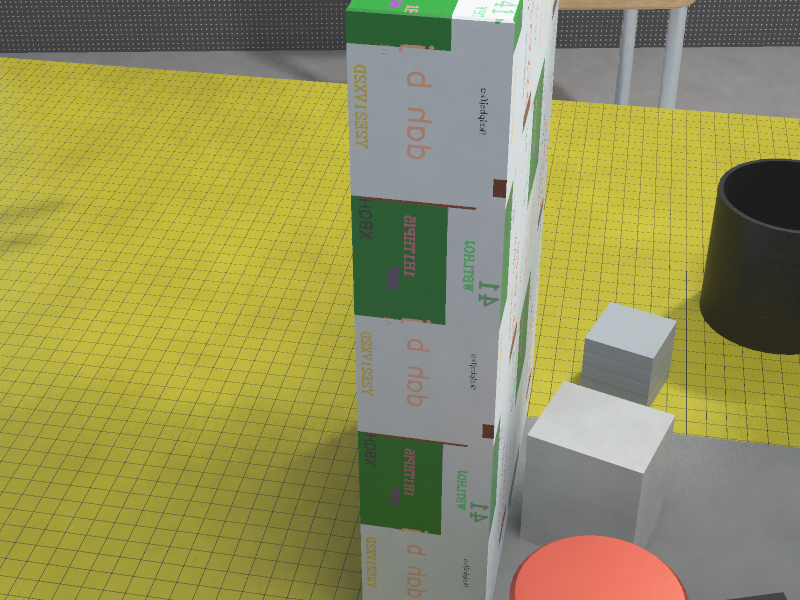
Which is the more distant of the surface at (586, 547) and the cube at (628, 354)?
Answer: The cube at (628, 354)
Could you estimate how far the surface at (401, 438) is from the camera? (in inches)
Answer: Approximately 20.7 inches
Would the block at (594, 468) be more than 10 inches from the camera in this shot? Write 1 for yes and 0 for no.
Answer: 1
